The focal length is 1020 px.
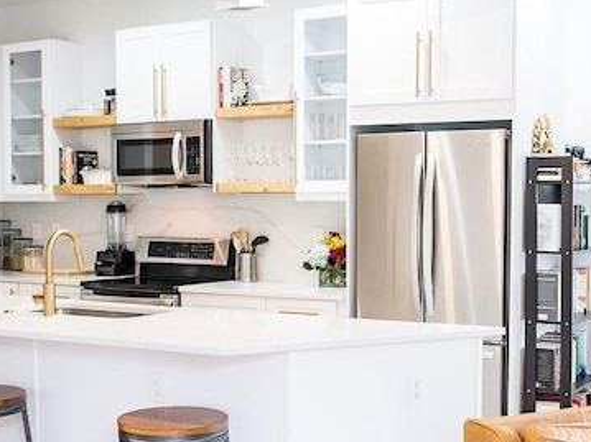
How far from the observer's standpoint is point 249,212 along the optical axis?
21.4ft

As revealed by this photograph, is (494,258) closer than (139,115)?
Yes

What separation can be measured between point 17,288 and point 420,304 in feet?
9.74

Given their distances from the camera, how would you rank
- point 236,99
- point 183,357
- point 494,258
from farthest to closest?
point 236,99 > point 494,258 > point 183,357

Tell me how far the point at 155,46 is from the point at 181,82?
30 cm

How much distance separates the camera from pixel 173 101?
6329 mm

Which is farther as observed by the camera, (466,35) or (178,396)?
(466,35)

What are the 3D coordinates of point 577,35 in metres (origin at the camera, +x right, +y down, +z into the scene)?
(1.51, -1.00, 5.51)

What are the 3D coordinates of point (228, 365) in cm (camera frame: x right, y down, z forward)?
(-25, 54, 377)

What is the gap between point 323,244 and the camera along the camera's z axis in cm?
598

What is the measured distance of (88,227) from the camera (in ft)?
23.8

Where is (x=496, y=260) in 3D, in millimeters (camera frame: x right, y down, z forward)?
(986, 194, 4991)

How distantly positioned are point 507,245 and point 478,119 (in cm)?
65

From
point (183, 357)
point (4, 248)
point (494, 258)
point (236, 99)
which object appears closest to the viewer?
point (183, 357)

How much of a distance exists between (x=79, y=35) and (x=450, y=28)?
122 inches

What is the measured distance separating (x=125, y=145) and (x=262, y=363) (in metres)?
3.19

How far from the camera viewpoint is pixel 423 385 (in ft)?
12.7

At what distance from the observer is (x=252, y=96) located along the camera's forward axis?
6.21 metres

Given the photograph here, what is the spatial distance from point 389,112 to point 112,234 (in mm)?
2433

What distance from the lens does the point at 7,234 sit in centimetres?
756

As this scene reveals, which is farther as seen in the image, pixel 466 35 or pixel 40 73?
pixel 40 73

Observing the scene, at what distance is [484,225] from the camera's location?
5.01m

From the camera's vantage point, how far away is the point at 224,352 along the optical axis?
3.45m
